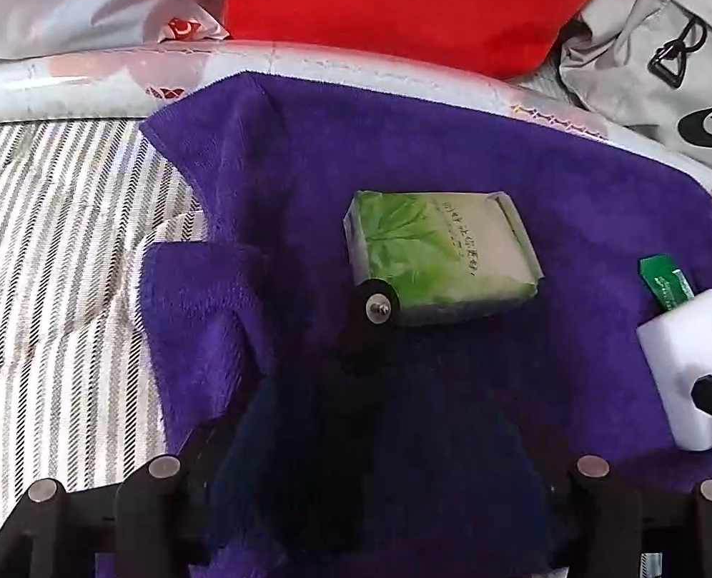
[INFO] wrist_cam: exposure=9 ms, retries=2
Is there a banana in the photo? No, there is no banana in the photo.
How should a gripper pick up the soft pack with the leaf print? Grip it gently by its two opposite sides so that it isn't crushed, then lift it straight up.
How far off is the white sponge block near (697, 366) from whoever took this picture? 7.0 in
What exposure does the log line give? 9 ms
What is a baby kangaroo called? A joey
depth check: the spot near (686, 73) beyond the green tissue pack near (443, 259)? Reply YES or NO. YES
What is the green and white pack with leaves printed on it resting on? It is resting on a purple towel.
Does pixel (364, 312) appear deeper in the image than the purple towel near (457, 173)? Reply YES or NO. NO
